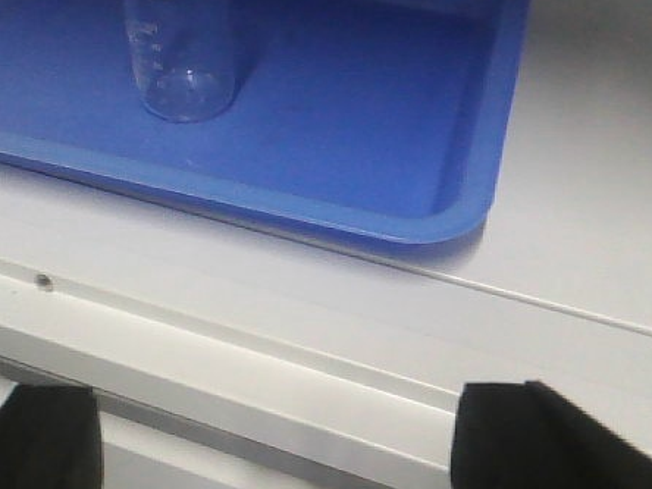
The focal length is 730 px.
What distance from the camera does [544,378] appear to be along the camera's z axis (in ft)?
0.962

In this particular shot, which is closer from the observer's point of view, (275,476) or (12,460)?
(12,460)

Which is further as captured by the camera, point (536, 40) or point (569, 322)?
point (536, 40)

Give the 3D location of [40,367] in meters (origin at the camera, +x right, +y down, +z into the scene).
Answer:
(-0.121, 0.052, 0.302)

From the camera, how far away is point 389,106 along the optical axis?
0.408m

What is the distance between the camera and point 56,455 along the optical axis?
89 millimetres

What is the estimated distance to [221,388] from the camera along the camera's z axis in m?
0.282

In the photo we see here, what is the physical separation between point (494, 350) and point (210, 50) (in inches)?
7.83

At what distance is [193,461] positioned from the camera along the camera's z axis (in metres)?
0.315

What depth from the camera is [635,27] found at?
1.623ft

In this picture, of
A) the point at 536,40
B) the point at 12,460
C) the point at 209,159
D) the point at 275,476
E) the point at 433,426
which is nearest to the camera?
the point at 12,460

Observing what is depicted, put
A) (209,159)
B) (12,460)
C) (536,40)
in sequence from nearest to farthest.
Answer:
1. (12,460)
2. (209,159)
3. (536,40)

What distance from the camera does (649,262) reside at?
34.0 cm

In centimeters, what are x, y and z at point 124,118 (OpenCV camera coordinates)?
(-10.9, -6.8, 38.6)

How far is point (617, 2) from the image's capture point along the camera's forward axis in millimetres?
520

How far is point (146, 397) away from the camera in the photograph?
29.2 centimetres

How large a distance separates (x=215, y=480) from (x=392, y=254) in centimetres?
12.6

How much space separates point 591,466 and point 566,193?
294 millimetres

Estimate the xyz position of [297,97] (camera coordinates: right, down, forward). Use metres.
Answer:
(-0.016, -0.083, 0.408)

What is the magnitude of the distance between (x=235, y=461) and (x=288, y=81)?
0.217 meters

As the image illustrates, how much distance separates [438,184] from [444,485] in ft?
0.492

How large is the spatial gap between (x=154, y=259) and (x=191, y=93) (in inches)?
4.07

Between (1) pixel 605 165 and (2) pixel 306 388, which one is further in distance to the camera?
(1) pixel 605 165
